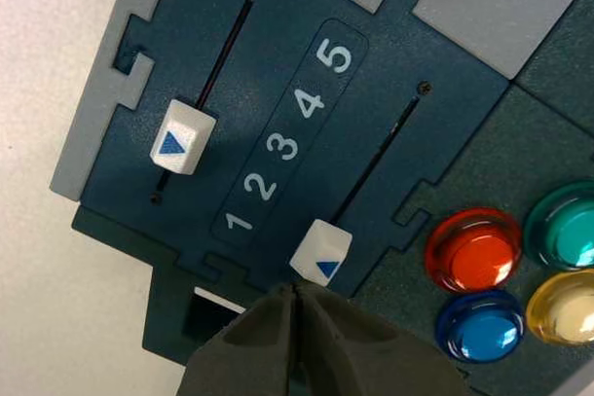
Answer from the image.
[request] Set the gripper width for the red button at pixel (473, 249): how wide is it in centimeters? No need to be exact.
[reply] 3 cm
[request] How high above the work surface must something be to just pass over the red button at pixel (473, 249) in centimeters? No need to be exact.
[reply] 10 cm
